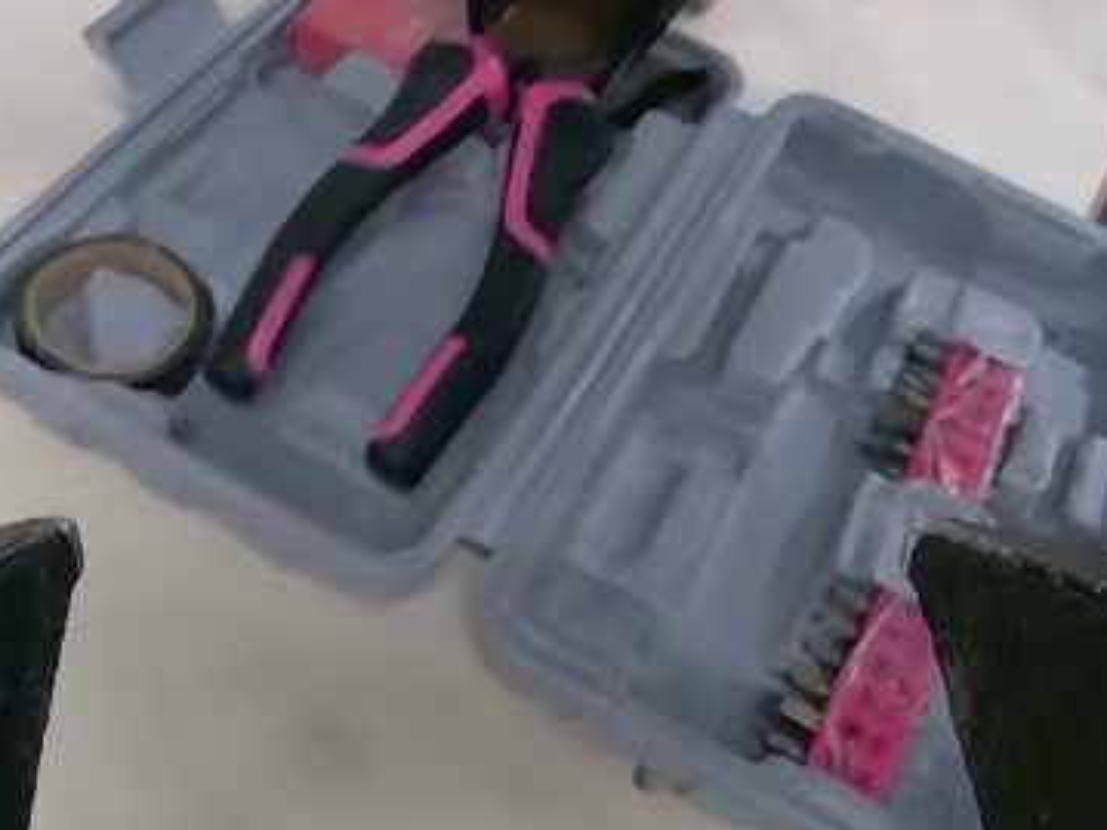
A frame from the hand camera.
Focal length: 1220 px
Judging by the image, how wide do you think the tape roll is? Answer: 0.041 metres
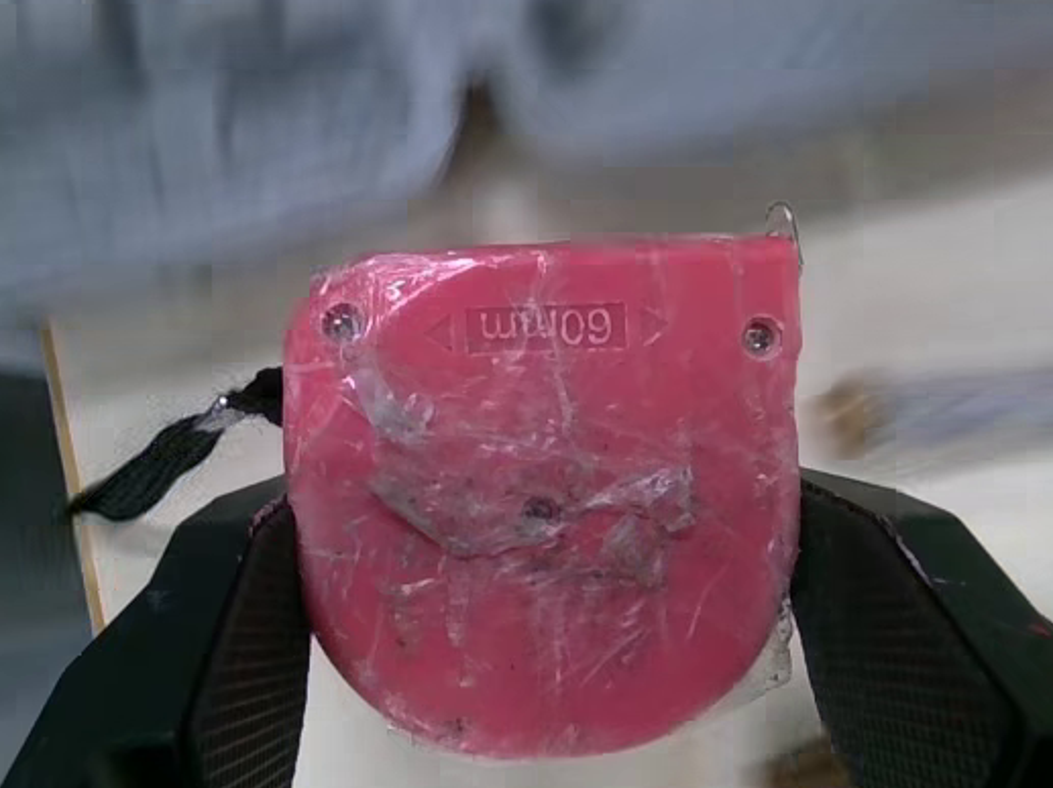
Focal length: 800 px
Judging by the image, how wide do you think the pink tape measure is? Answer: 0.054 metres
